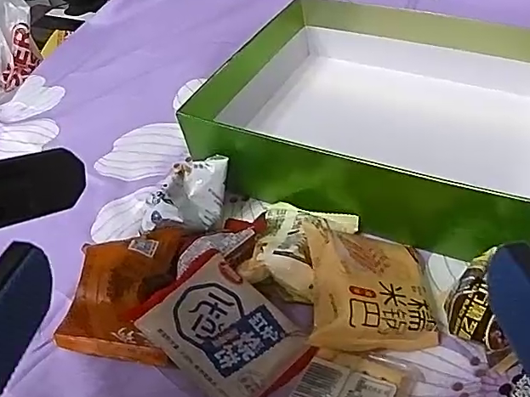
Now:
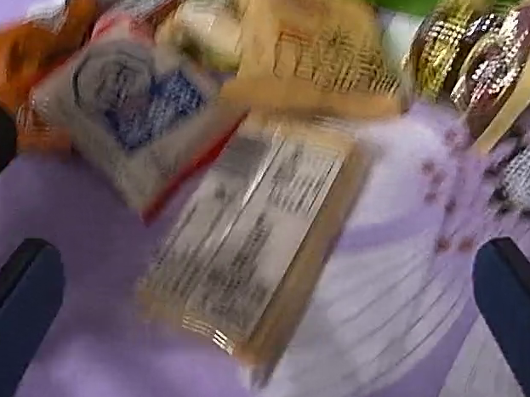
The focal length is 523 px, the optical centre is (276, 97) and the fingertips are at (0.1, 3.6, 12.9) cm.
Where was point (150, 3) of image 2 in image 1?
[232, 243]
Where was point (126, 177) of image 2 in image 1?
[221, 393]
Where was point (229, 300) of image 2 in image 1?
out of view
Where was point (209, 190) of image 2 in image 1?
out of view
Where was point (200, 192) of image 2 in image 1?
out of view
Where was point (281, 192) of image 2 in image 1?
out of view
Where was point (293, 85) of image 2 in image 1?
[361, 332]
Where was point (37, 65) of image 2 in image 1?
[137, 292]
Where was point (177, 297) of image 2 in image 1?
out of view
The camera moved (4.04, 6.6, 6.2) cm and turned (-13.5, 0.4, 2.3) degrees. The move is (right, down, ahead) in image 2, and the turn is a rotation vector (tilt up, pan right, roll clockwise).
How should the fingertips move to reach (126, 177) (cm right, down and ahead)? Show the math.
In image 1: (221, 393)
Lens distortion: large, but it mostly cancels out here
Without the rotation = (221, 393) rotated by (13.5, -0.4, -2.3) degrees = (231, 249)
Disparity in x = 231 - 126 = 105 px
Pixels from centre = 231 - 276 = -45 px
Depth = (focal length × move right - pixels from centre × move ahead) / disparity = (523 × 4.04 - (-45) × 6.2) / 105 = (2112.92 - (-279)) / 105 = 2391.92 / 105 = 22.8 cm
Right of the camera ≈ -6.8 cm
Down from the camera ≈ 3.6 cm
From the fingertips = (right, down, depth) - fingertips = (-6.8, 3.6, 22.8) - (0.1, 3.6, 12.9) = (-6.9, 0.0, 9.9) cm
If I closed now, would that point be between the fingertips? no
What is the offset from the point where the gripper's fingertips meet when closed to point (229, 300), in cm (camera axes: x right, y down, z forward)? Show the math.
In image 1: out of view, so can't triangulate
Estimated depth ≈ 17.6 cm
Right of the camera ≈ -1.7 cm
Down from the camera ≈ 7.2 cm
From the fingertips = (right, down, depth) - fingertips = (-1.7, 7.2, 17.6) - (0.1, 3.6, 12.9) = (-1.8, 3.6, 4.7) cm
If I closed now, would that point be between the fingertips? no
